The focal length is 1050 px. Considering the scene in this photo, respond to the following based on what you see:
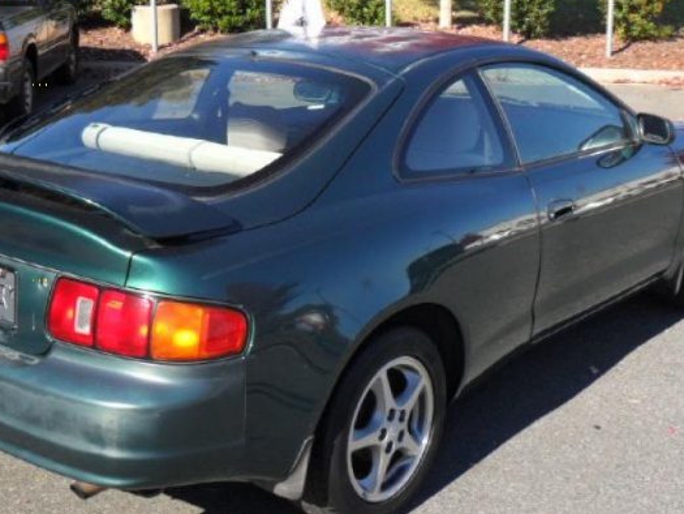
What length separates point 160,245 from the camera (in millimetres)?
2907

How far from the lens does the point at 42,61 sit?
11.3 meters

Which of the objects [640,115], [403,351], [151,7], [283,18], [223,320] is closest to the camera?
[223,320]

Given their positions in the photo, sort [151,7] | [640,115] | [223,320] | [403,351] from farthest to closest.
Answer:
[151,7]
[640,115]
[403,351]
[223,320]

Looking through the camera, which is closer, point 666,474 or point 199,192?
point 199,192

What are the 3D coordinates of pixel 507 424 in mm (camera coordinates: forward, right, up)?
(4345, 672, -680)

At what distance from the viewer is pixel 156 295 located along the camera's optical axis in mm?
2855

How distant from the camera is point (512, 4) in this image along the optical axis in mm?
18853

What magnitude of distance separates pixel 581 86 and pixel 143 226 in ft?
8.59

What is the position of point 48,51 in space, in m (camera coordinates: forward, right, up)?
(11.59, -3.29, 2.30)

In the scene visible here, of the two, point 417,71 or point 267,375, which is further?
point 417,71

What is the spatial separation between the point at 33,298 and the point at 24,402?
301mm

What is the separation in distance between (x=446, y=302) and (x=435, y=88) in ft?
2.64

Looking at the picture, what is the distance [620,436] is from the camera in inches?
167

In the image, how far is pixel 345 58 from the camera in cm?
394

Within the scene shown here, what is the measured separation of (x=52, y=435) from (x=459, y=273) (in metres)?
1.48

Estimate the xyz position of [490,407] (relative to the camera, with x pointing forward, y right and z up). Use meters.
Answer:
(4.51, 0.63, -0.63)

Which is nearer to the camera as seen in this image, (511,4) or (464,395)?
(464,395)

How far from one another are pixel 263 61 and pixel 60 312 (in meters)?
1.46

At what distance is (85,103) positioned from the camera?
4250mm

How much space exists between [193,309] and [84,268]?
0.34m

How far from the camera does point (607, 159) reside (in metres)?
4.63

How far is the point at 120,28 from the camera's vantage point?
743 inches
